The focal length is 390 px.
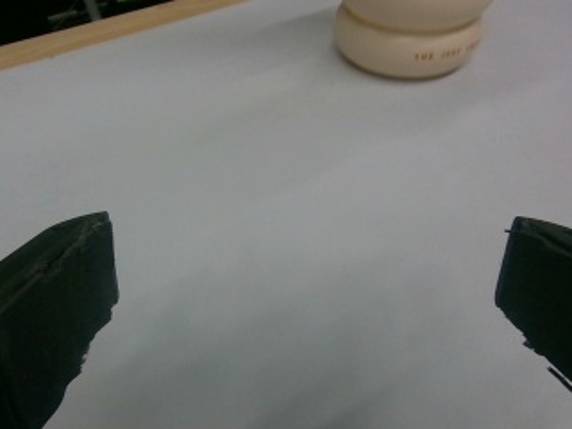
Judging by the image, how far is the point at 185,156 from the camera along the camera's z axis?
22.4 cm

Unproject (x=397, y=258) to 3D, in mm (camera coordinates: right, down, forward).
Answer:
(50, 20, 178)

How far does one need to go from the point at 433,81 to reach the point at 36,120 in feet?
0.879

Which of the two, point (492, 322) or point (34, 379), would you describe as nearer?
point (34, 379)

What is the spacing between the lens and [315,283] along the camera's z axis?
0.170 m

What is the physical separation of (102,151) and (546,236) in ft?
0.733

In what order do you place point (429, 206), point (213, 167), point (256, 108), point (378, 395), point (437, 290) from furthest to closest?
point (256, 108), point (213, 167), point (429, 206), point (437, 290), point (378, 395)

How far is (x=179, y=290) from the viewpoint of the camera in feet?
0.550

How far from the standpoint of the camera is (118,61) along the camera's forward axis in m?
0.296

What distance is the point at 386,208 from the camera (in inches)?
7.77

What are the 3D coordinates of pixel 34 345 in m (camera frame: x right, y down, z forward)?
(-0.041, 0.021, 0.061)

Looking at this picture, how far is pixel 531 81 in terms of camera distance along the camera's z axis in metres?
0.269

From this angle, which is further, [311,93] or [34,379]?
[311,93]

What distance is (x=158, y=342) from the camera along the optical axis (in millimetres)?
153

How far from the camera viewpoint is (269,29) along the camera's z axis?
12.78 inches
